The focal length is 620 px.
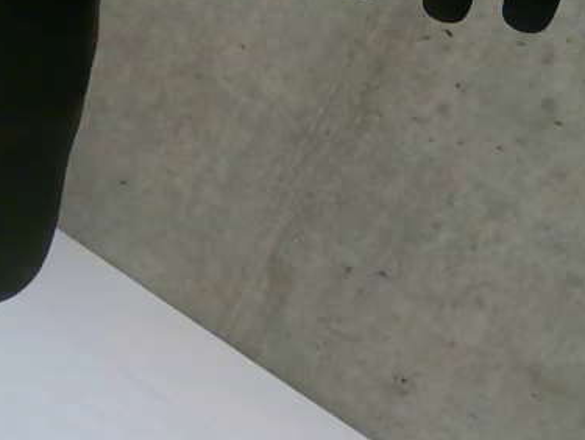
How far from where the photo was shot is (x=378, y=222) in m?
0.67

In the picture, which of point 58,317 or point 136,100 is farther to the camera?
point 136,100

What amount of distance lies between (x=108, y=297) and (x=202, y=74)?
0.28 metres

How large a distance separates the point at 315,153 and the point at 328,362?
0.24 meters

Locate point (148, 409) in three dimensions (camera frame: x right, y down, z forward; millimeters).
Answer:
(-121, 161, 527)

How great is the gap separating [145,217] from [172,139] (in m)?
0.10

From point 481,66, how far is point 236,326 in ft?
1.32

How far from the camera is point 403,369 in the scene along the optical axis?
0.66 metres

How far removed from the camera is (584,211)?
0.59 m

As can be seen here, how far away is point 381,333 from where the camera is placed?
2.191ft

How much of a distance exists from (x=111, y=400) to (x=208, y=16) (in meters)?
0.46

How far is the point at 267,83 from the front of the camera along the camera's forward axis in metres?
0.72

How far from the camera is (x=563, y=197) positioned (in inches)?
23.42

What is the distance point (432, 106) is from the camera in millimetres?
645

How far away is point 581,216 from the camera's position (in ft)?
1.93

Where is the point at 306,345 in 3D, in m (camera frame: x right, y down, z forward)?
(0.017, 0.144, 0.702)

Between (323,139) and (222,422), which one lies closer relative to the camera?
(222,422)

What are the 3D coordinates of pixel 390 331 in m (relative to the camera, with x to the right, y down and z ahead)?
(0.108, 0.122, 0.664)

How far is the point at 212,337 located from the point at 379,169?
280 millimetres

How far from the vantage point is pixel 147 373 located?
58.4 cm
